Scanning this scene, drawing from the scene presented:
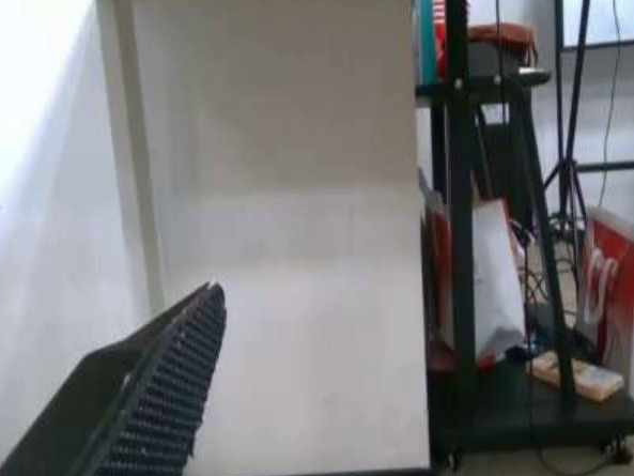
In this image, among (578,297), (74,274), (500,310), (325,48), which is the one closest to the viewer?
(325,48)

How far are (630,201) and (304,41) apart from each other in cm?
255.1

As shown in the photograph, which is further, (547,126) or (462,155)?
(547,126)

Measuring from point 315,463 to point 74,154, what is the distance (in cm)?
56.6

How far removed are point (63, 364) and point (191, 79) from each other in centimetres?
43.7

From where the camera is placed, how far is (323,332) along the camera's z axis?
89.3 centimetres

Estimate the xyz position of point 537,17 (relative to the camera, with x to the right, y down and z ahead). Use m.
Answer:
(1.099, -0.826, 2.457)

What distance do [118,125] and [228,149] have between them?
168 millimetres

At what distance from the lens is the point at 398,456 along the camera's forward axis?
90.2 centimetres

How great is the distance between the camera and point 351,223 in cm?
86.4

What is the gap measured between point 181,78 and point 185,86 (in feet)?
0.036

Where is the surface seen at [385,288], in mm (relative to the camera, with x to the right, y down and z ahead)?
(117, 64, 869)

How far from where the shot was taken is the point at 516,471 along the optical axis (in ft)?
3.079

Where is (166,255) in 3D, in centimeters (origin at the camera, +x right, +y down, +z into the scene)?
(-24.8, 2.2, 91.6)

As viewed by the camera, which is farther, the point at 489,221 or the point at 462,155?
the point at 489,221

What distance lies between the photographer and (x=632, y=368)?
3.362ft

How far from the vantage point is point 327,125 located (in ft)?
2.791

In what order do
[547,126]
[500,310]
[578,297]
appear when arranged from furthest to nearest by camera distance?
[547,126] > [578,297] > [500,310]

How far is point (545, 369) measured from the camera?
1.067 metres

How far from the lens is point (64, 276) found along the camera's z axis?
3.117ft

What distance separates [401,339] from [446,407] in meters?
0.218

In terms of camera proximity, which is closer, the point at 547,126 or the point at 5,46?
the point at 5,46

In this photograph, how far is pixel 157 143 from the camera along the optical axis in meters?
0.895
